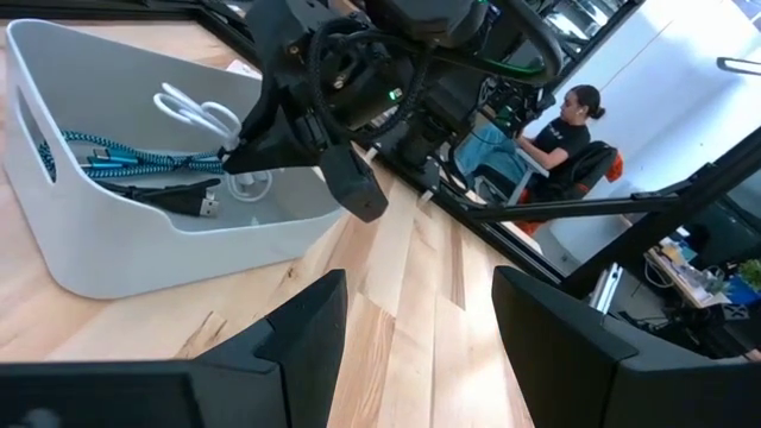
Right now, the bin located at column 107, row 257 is 15.9 centimeters from the gripper tips.
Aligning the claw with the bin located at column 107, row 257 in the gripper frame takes 14.2 centimeters to the left and 2.4 centimeters down.
